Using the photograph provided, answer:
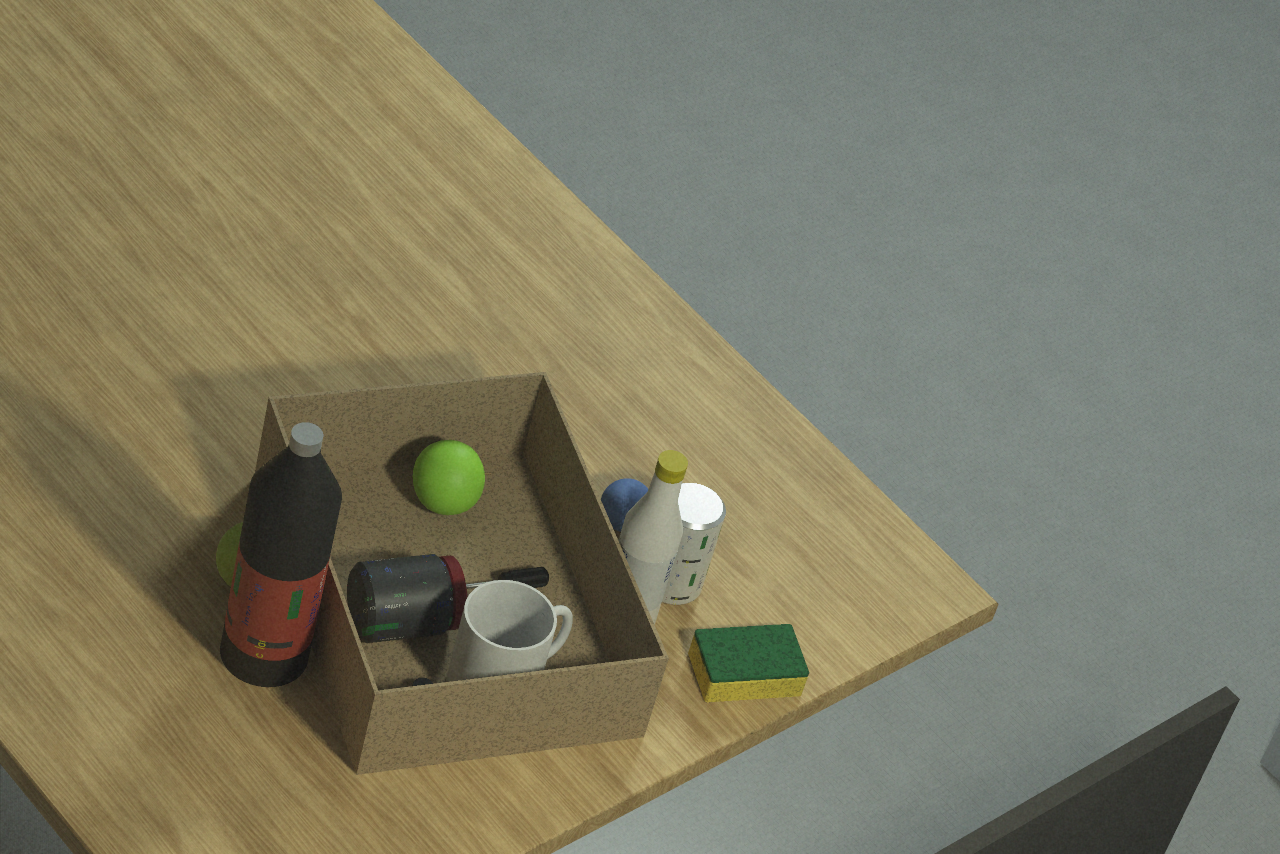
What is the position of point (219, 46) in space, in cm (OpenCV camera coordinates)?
(-49.3, -44.6, 418.8)

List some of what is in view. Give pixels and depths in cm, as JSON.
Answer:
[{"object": "bottle", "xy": [655, 530], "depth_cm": 354.8}]

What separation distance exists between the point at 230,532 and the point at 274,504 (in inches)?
9.06

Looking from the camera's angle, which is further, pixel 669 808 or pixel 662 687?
pixel 669 808

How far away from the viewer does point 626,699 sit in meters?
3.504

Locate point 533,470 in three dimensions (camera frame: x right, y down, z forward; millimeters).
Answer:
(-113, 46, 3781)

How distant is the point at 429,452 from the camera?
368.1cm

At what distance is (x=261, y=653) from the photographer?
3.472m

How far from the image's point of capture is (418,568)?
3544mm

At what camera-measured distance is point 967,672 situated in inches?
189.46

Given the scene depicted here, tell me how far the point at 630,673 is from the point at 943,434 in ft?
5.699

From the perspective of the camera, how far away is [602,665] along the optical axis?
3.454 meters

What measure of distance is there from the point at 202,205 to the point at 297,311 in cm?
19.0

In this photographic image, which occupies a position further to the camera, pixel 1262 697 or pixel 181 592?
pixel 1262 697

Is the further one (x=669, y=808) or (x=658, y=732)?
(x=669, y=808)

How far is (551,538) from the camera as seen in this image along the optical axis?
3.725 metres

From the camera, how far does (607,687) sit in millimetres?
3480

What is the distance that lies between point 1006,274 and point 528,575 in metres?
1.931
